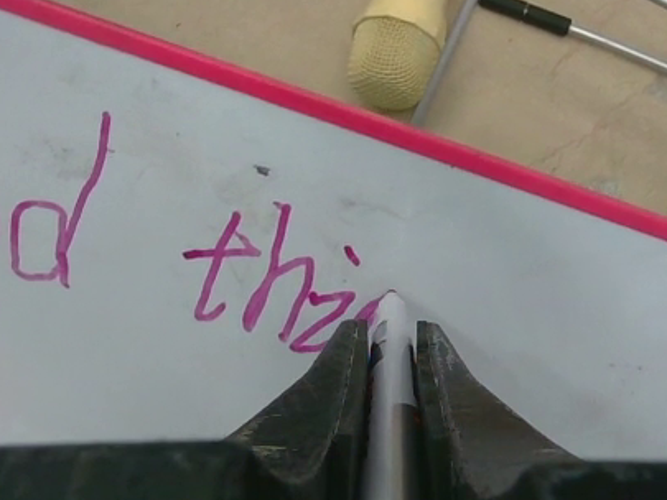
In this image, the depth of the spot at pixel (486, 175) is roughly 182 mm.
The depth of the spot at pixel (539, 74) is 352 mm.
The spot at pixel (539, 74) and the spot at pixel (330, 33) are 119 mm apart.
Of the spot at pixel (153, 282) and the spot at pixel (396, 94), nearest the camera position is the spot at pixel (153, 282).
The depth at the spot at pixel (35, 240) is 203 mm.
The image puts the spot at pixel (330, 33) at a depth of 363 mm.
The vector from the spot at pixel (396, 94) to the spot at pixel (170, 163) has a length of 158 mm.
